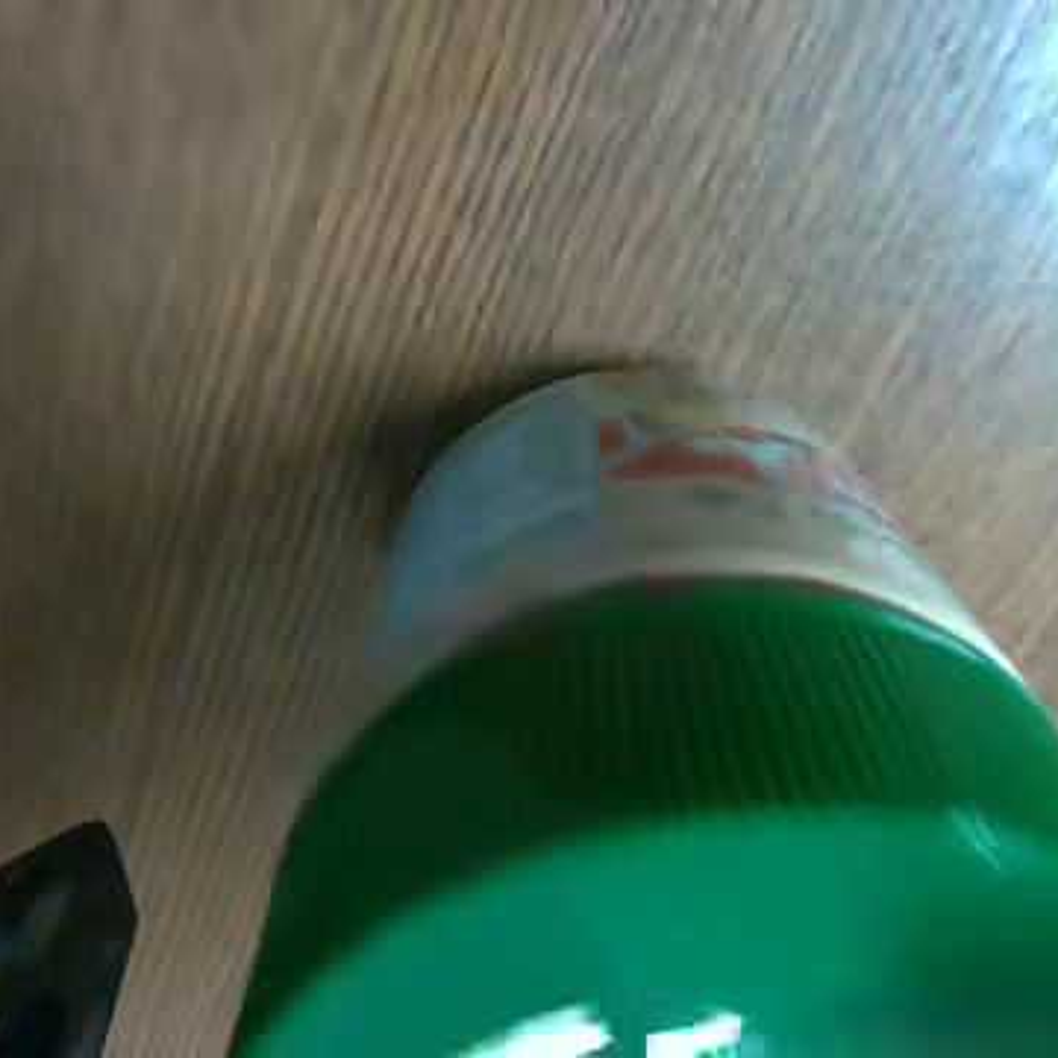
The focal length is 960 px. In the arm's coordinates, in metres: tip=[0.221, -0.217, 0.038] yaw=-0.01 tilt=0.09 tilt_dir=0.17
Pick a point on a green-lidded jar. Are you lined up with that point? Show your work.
Green-lidded jar: pixel (706, 824)
Spot straight below the gripper: (611, 636)
Gap right in the image: about 0.001 m
Gap up in the image: about 0.038 m, ignoring height (the point only appears below the landing spot because of the viewpoint)
Image right, in the arm's axes = (cos(yaw), sin(yaw)) = (cos(-0.01), sin(-0.01)) = (1.000, -0.010)
Image up, in the arm's axes = (-sin(yaw), cos(yaw)) = (0.010, 1.000)
Move = gap right * image right + gap up * image up = 0.001 * (1.000, -0.010) + 0.038 * (0.010, 1.000) = (0.001, 0.038) m
New position = tip + move = (0.221, -0.217) + (0.001, 0.038) = (0.222, -0.179) m
Distance to move = sqrt(0.001^2 + 0.038^2) = 0.038 m
Lined up (within 0.02 m)? 0.038 >= 0.02, so no
